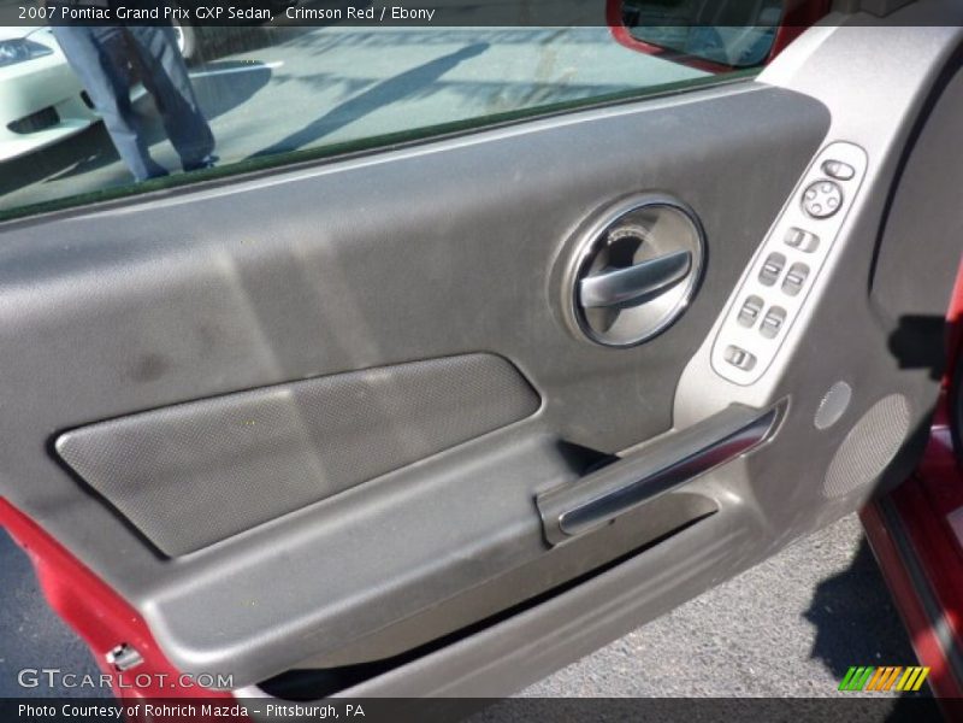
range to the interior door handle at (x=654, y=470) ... 109.3 cm
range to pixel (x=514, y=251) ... 101.6 cm
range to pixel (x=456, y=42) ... 105.3 cm
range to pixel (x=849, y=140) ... 107.7 cm
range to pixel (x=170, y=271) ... 92.3 cm
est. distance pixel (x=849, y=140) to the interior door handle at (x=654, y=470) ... 31.4 cm
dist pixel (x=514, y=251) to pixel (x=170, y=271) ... 26.2 cm
